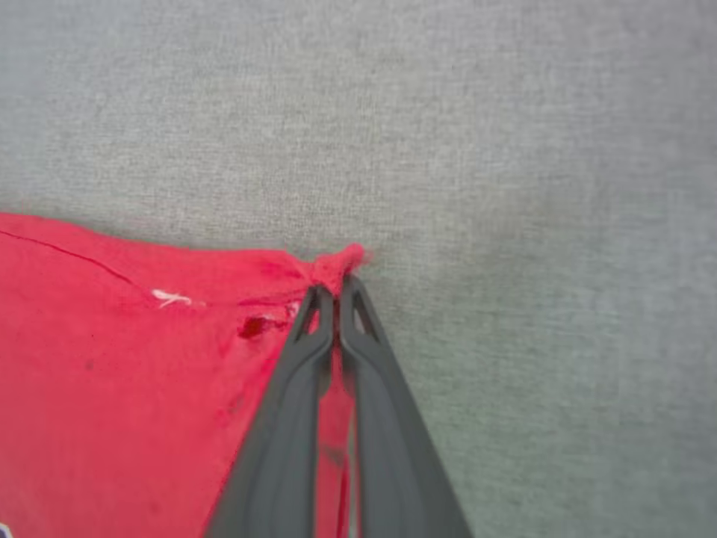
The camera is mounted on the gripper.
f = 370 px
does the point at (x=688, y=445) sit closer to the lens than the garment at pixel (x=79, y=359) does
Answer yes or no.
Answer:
yes
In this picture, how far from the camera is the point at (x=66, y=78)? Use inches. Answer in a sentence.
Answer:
The distance between the lens and the point at (x=66, y=78) is 7.1in.
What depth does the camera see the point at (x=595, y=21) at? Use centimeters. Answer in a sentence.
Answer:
Along the camera's viewing axis, the point at (x=595, y=21) is 14.1cm out.
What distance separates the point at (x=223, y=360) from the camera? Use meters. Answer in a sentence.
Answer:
The point at (x=223, y=360) sits 0.138m from the camera.
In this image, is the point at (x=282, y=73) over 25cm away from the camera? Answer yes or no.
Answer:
no
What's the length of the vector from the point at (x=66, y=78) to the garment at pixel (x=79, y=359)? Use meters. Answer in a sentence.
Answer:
The direct distance between the point at (x=66, y=78) and the garment at pixel (x=79, y=359) works out to 0.152m.
